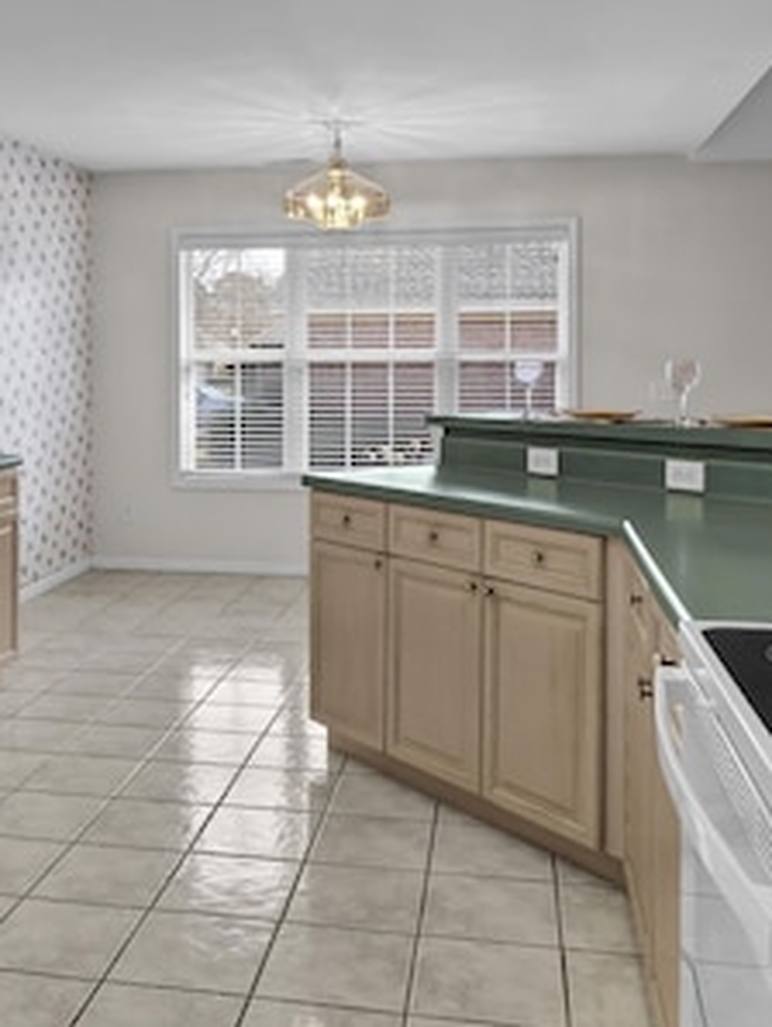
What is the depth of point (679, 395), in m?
3.61
